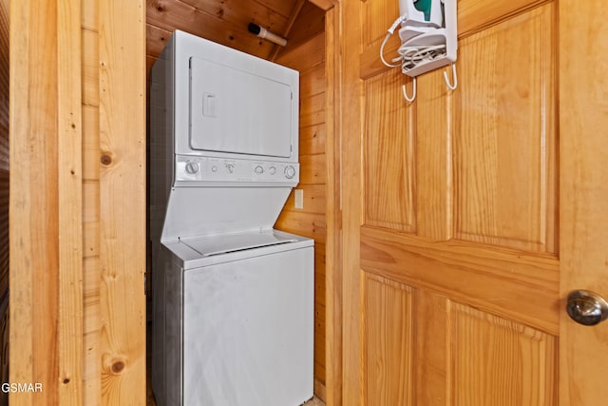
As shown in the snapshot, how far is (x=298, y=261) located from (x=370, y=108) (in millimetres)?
978

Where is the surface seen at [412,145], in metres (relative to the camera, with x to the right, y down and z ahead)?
(0.42, -0.22, 1.08)

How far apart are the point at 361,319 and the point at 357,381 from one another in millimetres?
304

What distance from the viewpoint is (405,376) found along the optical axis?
3.66 ft

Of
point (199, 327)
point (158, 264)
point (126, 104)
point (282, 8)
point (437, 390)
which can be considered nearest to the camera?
point (126, 104)

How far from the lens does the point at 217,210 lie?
1730mm

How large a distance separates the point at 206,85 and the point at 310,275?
4.16 feet

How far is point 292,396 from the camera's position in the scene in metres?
1.74

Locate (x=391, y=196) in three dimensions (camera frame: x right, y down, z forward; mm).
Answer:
(360, -27, 1155)

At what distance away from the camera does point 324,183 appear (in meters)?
1.84

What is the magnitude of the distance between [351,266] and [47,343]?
1.08 m

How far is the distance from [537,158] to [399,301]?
68cm

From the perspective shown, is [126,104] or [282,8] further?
[282,8]

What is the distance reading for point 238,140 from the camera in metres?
1.64

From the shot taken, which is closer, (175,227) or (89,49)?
(89,49)

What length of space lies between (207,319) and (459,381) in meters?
1.08

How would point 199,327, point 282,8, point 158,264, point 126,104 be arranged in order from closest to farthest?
1. point 126,104
2. point 199,327
3. point 158,264
4. point 282,8

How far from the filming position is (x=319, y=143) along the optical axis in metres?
1.90

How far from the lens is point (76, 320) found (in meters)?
0.74

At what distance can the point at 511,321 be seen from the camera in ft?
2.68

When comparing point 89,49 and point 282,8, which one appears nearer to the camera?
point 89,49

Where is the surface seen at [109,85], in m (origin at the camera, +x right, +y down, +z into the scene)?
(-0.54, -0.33, 0.79)

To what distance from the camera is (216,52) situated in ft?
5.05
